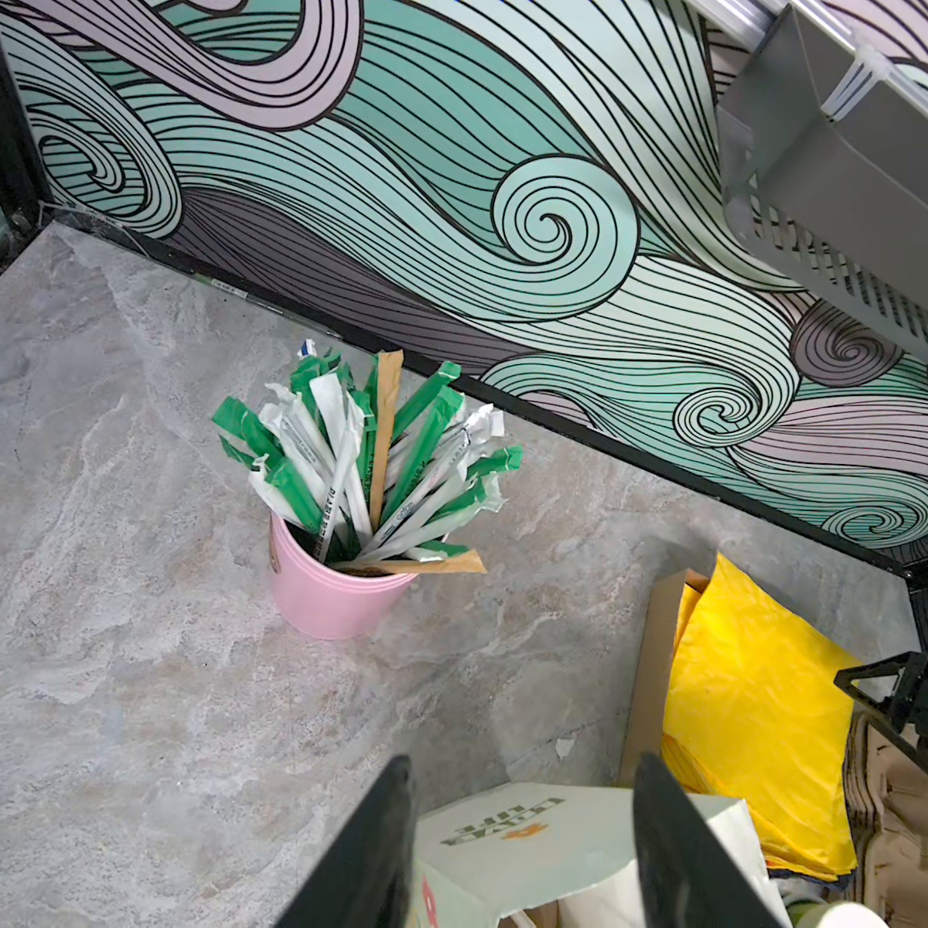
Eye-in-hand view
### How far forward, along the gripper's axis, is the pink cup from the tips of the jaws in cm?
20.1

### Find the left/right offset of the pink cup relative to the tips of the gripper. Answer in cm. Use signs: + is left.
12.5

